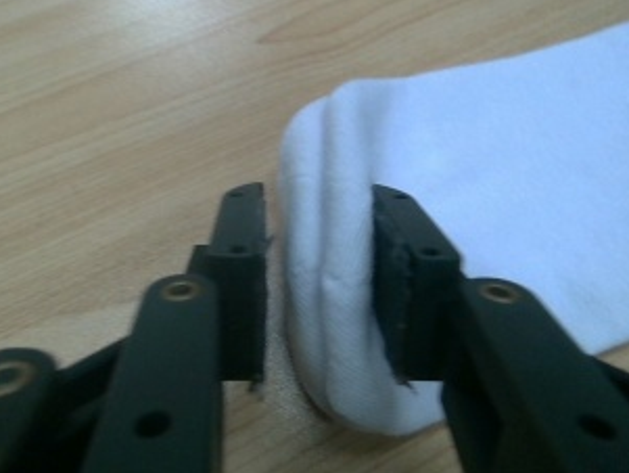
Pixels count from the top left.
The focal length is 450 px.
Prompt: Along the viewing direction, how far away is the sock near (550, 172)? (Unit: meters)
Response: Approximately 0.12 meters.

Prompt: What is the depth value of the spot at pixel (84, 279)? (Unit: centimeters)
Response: Approximately 11 centimeters.

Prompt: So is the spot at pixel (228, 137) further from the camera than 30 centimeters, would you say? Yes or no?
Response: No.

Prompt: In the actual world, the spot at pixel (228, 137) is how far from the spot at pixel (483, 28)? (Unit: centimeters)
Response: Approximately 9 centimeters.

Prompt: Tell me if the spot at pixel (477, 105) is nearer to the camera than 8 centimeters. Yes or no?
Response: No.

